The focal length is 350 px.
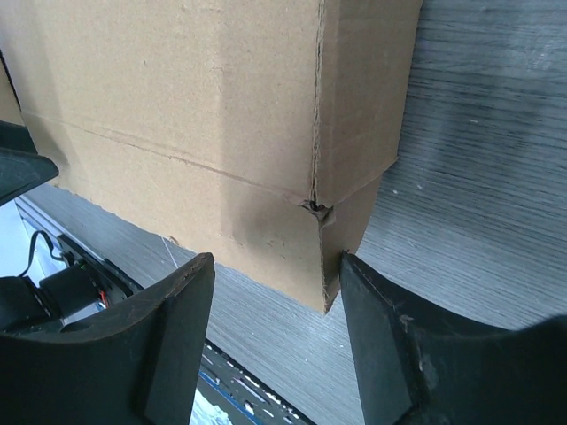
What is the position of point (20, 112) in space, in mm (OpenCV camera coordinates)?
(-191, -77, 254)

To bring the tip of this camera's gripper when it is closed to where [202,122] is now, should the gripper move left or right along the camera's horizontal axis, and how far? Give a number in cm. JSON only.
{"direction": "left", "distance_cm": 2.7}

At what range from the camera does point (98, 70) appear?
166mm

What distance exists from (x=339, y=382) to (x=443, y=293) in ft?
0.384

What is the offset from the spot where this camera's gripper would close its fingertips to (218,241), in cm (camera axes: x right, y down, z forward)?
(-2.6, -0.6, 1.4)

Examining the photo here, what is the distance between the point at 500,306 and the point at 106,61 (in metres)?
0.210

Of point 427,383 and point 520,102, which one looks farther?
point 520,102

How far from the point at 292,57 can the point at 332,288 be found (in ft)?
0.289

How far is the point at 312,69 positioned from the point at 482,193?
0.091m

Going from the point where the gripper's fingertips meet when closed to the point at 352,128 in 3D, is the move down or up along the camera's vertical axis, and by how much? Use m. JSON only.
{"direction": "up", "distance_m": 0.046}

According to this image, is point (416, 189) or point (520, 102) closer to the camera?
point (520, 102)

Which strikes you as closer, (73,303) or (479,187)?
(479,187)

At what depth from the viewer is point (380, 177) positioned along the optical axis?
0.155 m

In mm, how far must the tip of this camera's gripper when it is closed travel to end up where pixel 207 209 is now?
38

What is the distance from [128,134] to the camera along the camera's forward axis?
17.3 cm

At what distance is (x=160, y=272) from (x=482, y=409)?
352mm

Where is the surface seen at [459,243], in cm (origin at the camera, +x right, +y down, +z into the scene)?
(8.0, 1.2, 15.4)

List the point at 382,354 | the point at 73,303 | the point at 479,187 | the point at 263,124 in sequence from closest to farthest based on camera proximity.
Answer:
the point at 382,354
the point at 263,124
the point at 479,187
the point at 73,303

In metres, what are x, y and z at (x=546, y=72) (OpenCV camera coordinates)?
(0.088, -0.048, 0.113)

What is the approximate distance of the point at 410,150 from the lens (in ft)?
0.497

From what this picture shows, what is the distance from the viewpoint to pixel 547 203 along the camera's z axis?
0.416 feet

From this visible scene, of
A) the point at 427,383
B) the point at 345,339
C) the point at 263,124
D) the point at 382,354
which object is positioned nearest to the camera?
the point at 427,383

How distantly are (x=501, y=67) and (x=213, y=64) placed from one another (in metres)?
0.100

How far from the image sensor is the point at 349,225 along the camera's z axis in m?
0.140

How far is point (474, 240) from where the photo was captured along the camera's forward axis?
0.149 metres

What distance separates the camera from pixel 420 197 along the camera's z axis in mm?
157

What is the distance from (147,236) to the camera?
1.158 ft
